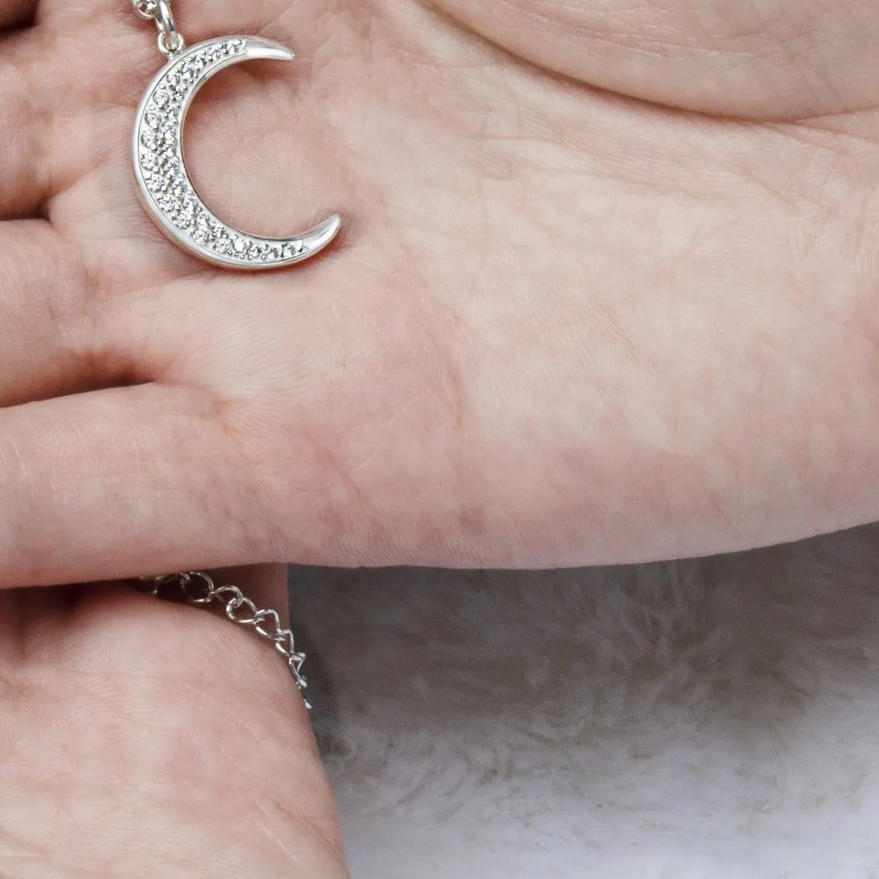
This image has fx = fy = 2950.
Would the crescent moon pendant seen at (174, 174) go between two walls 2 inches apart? Yes.
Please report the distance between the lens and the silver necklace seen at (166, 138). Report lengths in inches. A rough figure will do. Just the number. 11
